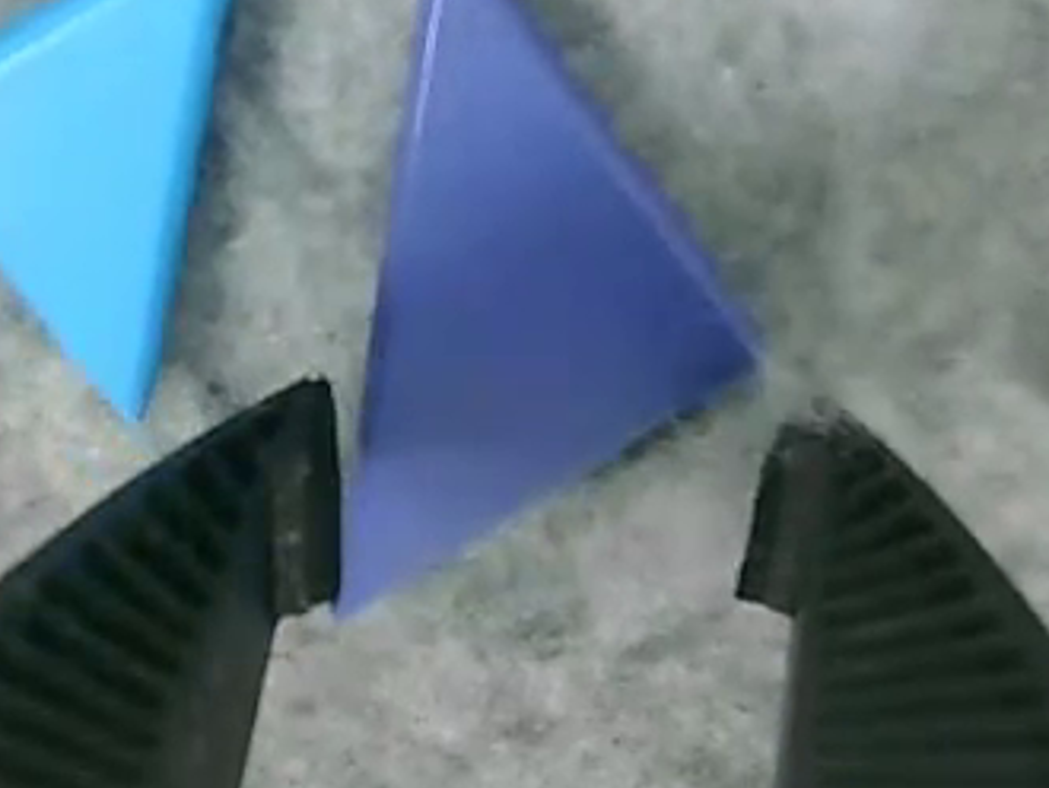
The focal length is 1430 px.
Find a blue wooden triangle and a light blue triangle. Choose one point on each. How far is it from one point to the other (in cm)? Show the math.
Blue wooden triangle: pixel (554, 316), depth ≈ 12.3 cm
Light blue triangle: pixel (52, 135), depth ≈ 11.5 cm
Offset in the image plane ≈ 4.4 cm
Depth offset = 12.3 - 11.5 = 0.8 cm
Distance = sqrt(offset in the image plane^2 + depth offset^2) = sqrt(4.4^2 + 0.8^2) = 4.5 cm
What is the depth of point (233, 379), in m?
0.134
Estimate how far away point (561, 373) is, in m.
0.126
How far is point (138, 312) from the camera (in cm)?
12.2
